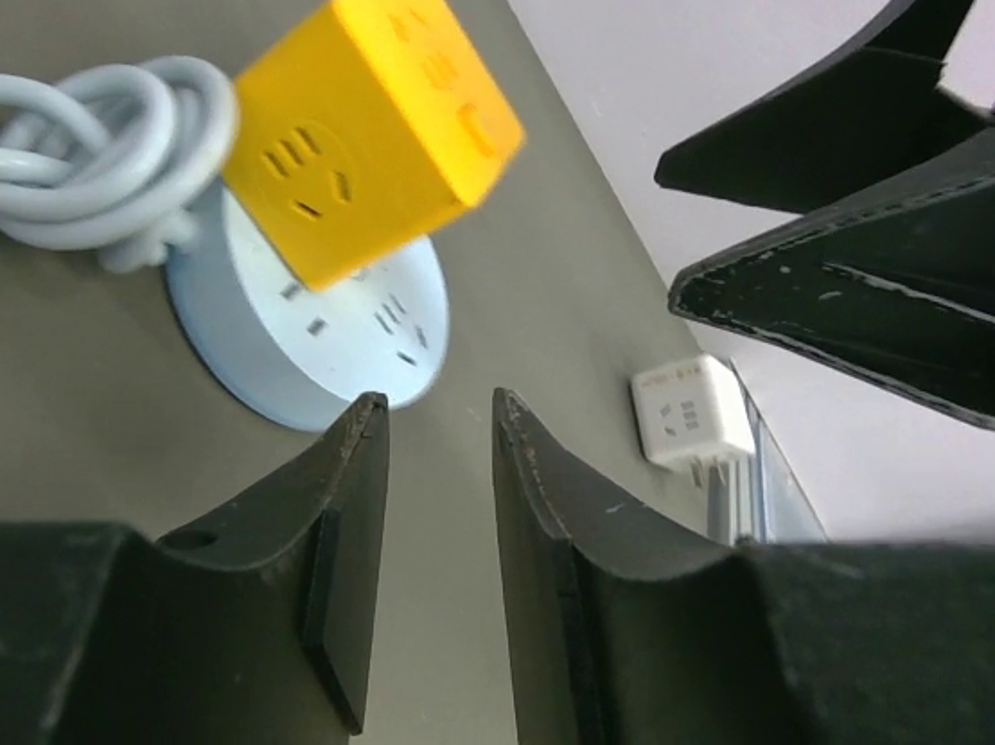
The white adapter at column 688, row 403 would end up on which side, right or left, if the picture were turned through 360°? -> right
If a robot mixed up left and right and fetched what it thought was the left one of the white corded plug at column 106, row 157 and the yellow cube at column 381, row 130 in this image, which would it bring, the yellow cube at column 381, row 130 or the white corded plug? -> the yellow cube
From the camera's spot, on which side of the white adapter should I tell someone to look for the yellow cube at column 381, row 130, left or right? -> left
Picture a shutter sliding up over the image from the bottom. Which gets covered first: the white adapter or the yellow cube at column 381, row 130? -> the white adapter
